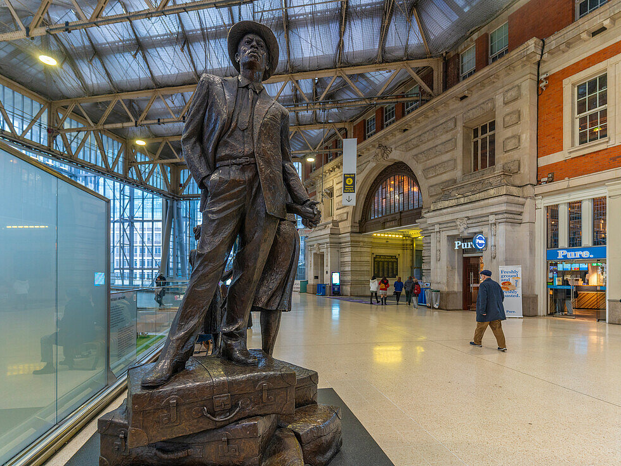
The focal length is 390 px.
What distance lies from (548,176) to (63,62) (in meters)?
18.0

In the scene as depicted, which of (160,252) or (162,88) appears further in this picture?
(160,252)

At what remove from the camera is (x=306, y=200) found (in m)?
2.74

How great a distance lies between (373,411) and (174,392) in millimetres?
2141

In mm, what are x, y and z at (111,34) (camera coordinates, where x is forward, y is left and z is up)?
(14439, 7252, 7251)

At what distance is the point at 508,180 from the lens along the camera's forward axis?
13177mm

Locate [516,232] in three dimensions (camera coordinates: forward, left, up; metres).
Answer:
(12.86, -6.86, 0.01)

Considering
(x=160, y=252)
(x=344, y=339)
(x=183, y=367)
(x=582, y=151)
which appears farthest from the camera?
(x=160, y=252)

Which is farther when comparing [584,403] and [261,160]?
[584,403]

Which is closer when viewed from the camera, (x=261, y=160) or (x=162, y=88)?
(x=261, y=160)

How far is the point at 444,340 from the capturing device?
25.1 feet

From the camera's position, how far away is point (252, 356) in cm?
249

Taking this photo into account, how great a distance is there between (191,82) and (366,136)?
455 inches

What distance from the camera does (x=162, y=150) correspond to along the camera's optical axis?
1238 inches

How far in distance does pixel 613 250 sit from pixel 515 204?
118 inches

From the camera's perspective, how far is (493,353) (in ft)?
20.9

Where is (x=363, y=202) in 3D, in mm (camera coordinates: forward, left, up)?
(24253, -3329, 1875)

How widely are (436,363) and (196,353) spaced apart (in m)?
3.48

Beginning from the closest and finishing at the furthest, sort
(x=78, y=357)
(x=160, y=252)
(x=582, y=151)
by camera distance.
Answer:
(x=78, y=357)
(x=582, y=151)
(x=160, y=252)

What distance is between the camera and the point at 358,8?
46.3 feet

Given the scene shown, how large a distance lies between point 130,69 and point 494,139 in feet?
48.4

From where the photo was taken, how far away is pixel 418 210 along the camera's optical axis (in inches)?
753

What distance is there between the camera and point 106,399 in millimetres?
3733
